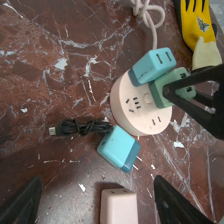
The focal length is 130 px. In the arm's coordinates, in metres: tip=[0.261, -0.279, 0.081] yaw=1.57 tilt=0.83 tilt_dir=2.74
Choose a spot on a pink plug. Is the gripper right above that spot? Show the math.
Pink plug: pixel (118, 205)
Going straight down, the gripper lands at: (75, 169)
Offset right in the picture ≈ 0.045 m
Offset up in the picture ≈ -0.034 m
Picture right, in the arm's axes = (cos(yaw), sin(yaw)) = (cos(1.57), sin(1.57)) = (0.001, 1.000)
Picture up, in the arm's axes = (-sin(yaw), cos(yaw)) = (-1.000, 0.001)
Move = offset right × picture right + offset up × picture up = 0.045 × (0.001, 1.000) + (-0.034) × (-1.000, 0.001) = (0.034, 0.045) m
Target = tip + move = (0.261, -0.279) + (0.034, 0.045) = (0.295, -0.234) m
Length of the move = √(0.034² + 0.045²) = 0.056 m
Lined up (within 0.02 m)? 0.056 ≥ 0.02, so no
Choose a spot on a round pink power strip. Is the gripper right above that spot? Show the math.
Round pink power strip: pixel (142, 114)
Going straight down, the gripper lands at: (75, 169)
Offset right in the picture ≈ 0.087 m
Offset up in the picture ≈ 0.069 m
Picture right, in the arm's axes = (cos(yaw), sin(yaw)) = (cos(1.57), sin(1.57)) = (0.001, 1.000)
Picture up, in the arm's axes = (-sin(yaw), cos(yaw)) = (-1.000, 0.001)
Move = offset right × picture right + offset up × picture up = 0.087 × (0.001, 1.000) + 0.069 × (-1.000, 0.001) = (-0.069, 0.087) m
Target = tip + move = (0.261, -0.279) + (-0.069, 0.087) = (0.192, -0.192) m
Length of the move = √((-0.069)² + 0.087²) = 0.111 m
Lined up (within 0.02 m)? 0.111 ≥ 0.02, so no
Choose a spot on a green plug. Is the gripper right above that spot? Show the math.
Green plug: pixel (158, 90)
Going straight down, the gripper lands at: (75, 169)
Offset right in the picture ≈ 0.103 m
Offset up in the picture ≈ 0.098 m
Picture right, in the arm's axes = (cos(yaw), sin(yaw)) = (cos(1.57), sin(1.57)) = (0.001, 1.000)
Picture up, in the arm's axes = (-sin(yaw), cos(yaw)) = (-1.000, 0.001)
Move = offset right × picture right + offset up × picture up = 0.103 × (0.001, 1.000) + 0.098 × (-1.000, 0.001) = (-0.098, 0.103) m
Target = tip + move = (0.261, -0.279) + (-0.098, 0.103) = (0.163, -0.176) m
Length of the move = √((-0.098)² + 0.103²) = 0.142 m
Lined up (within 0.02 m)? 0.142 ≥ 0.02, so no
